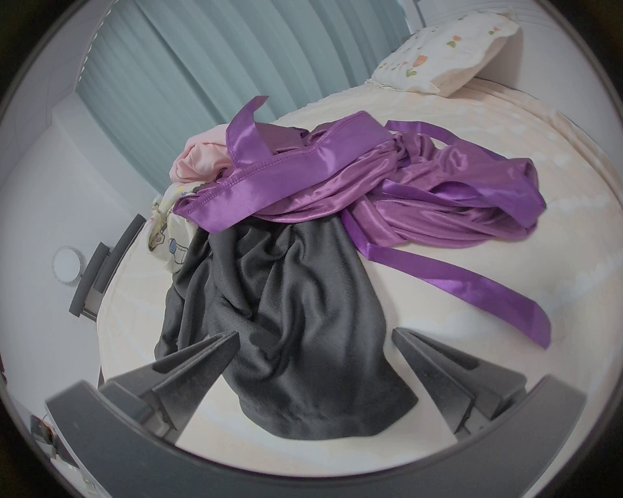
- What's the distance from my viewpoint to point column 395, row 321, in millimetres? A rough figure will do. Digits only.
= 88
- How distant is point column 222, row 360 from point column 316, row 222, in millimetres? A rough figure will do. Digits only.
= 117
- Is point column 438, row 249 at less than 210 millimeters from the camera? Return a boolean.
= True
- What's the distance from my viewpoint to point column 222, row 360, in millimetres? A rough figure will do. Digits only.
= 71
